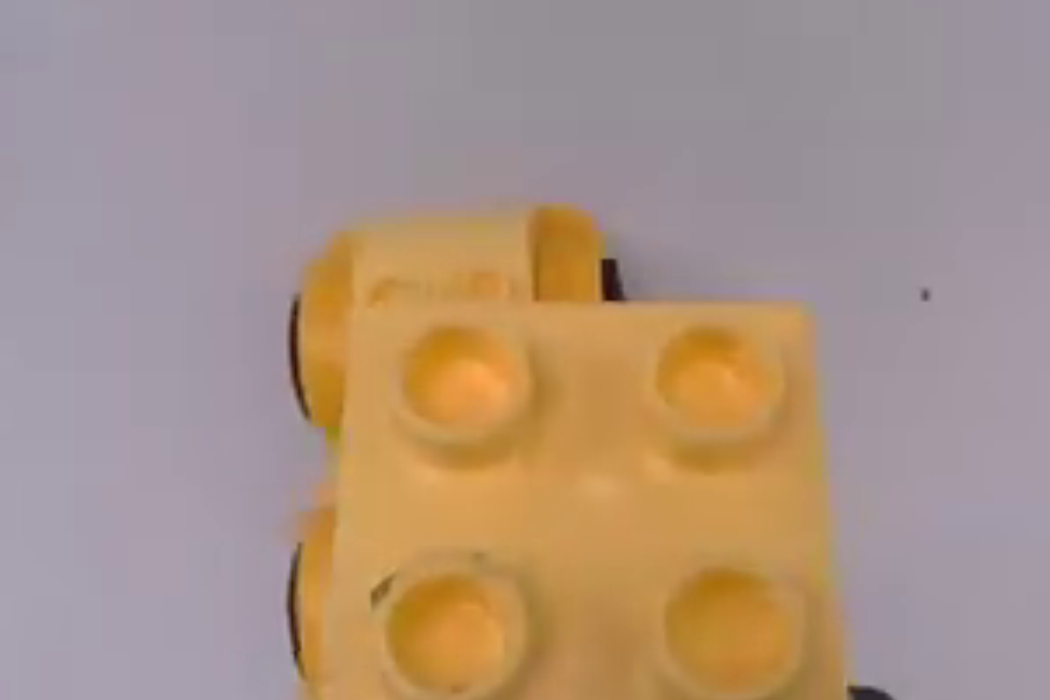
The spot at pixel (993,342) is 0 cm above the tabletop.
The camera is 26 cm above the tabletop.
